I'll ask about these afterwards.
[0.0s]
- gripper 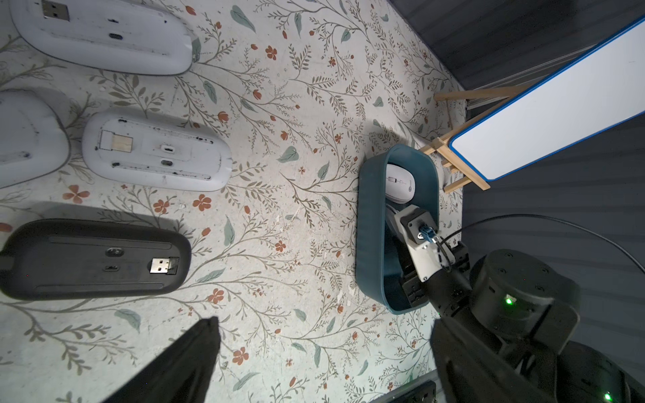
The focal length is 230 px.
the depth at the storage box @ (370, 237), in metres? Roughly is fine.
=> 0.34
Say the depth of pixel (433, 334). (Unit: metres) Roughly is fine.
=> 0.10
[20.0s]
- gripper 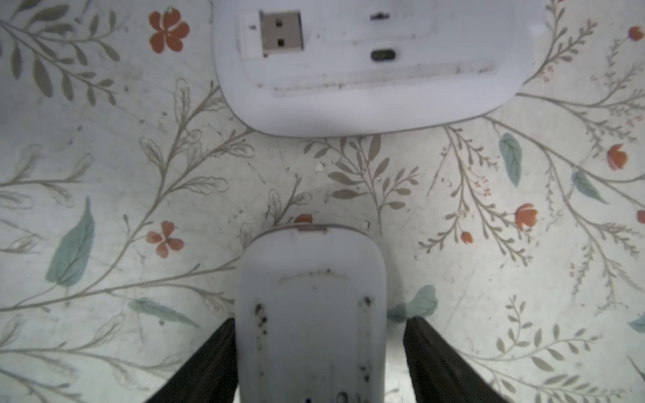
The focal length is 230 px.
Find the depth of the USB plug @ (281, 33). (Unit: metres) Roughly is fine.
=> 0.07
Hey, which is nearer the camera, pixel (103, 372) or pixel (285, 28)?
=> pixel (285, 28)
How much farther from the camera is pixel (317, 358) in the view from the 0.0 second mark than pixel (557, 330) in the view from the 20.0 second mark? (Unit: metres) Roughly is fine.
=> 0.21
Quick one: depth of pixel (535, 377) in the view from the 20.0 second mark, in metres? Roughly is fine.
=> 0.11
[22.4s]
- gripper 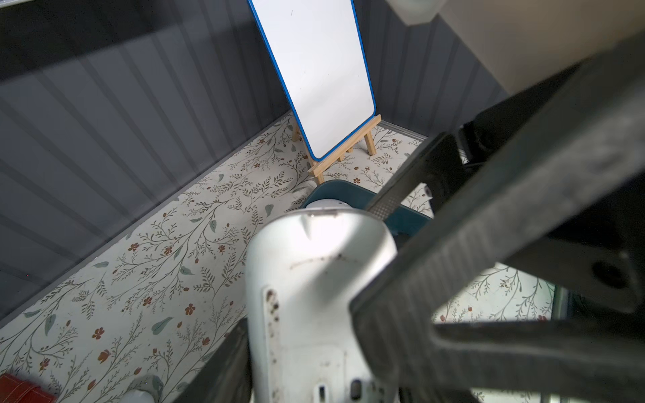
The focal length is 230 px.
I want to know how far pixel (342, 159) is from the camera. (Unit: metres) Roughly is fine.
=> 0.57
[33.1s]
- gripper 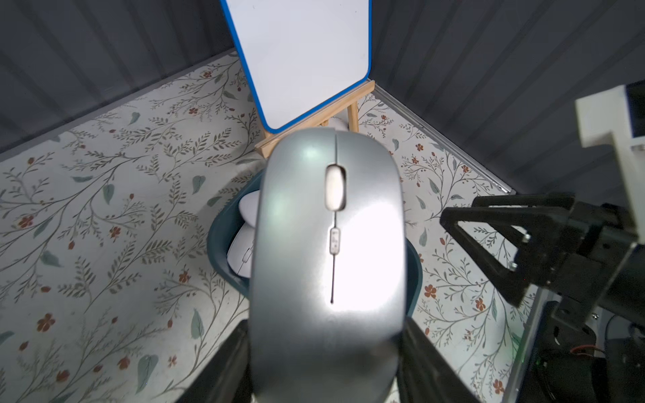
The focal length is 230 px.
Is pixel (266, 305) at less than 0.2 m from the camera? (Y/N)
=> Y
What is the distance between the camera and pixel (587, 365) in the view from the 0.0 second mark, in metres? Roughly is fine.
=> 0.20
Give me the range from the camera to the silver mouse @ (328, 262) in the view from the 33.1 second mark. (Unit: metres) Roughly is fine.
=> 0.08
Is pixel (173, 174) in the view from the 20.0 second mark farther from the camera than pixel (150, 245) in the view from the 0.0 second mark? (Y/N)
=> N
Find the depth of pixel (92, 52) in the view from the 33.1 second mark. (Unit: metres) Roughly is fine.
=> 0.35
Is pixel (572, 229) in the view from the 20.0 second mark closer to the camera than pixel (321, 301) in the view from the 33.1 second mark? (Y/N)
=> N
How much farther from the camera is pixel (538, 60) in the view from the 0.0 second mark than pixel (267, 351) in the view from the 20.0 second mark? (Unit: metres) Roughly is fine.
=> 0.51
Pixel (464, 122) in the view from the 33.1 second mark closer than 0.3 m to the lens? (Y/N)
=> N
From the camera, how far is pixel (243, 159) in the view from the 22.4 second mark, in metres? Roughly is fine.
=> 0.60
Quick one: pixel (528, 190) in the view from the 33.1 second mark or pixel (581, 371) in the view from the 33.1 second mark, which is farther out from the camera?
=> pixel (528, 190) in the view from the 33.1 second mark
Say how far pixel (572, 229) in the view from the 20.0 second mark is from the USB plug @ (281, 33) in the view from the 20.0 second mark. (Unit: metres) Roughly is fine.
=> 0.15
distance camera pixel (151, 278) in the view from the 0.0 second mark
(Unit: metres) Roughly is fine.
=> 0.19
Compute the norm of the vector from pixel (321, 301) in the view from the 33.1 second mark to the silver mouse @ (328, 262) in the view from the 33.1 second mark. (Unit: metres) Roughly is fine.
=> 0.01
